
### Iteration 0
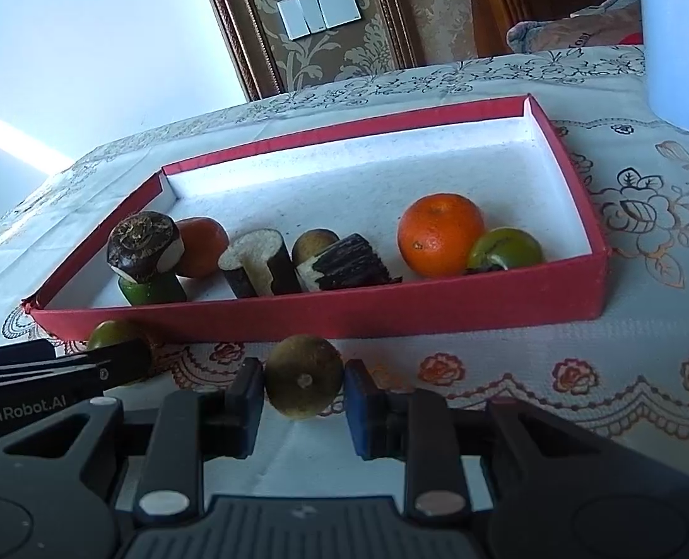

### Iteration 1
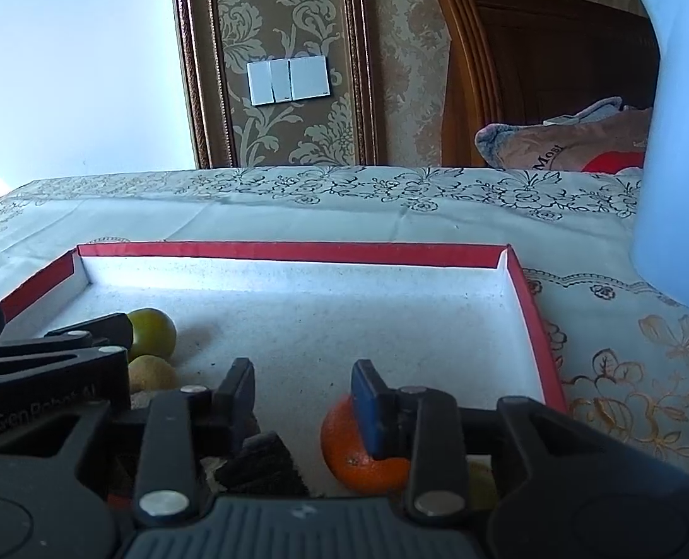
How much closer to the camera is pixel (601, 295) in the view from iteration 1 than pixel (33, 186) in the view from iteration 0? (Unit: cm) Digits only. 59.6
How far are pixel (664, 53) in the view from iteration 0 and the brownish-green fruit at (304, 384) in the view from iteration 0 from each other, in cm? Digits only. 35.4
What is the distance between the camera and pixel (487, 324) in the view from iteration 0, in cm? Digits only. 18.5
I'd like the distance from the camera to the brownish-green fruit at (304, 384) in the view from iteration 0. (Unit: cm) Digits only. 13.5
